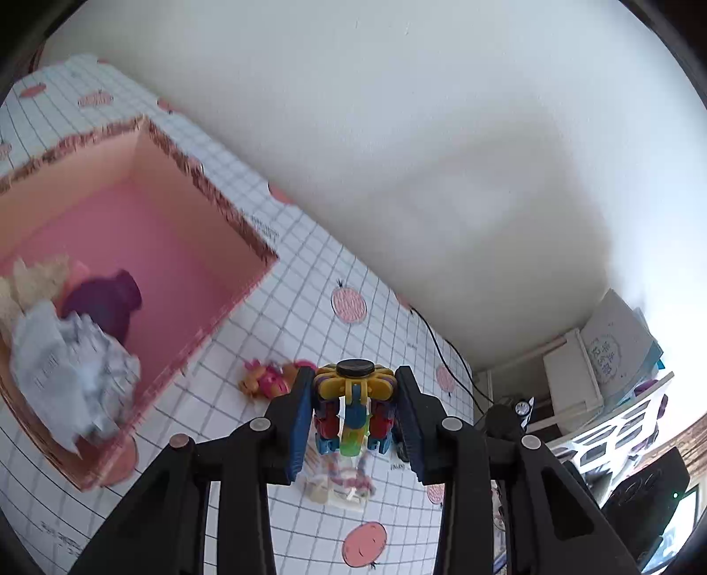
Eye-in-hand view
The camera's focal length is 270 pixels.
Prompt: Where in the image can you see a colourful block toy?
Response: x=354, y=414

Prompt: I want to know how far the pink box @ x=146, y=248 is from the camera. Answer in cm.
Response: 21.4

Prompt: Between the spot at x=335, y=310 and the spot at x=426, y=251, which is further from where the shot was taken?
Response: spot at x=426, y=251

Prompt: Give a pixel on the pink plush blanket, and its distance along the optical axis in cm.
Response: Not in view.

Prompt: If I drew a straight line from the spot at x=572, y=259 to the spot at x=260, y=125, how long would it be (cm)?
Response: 65.4

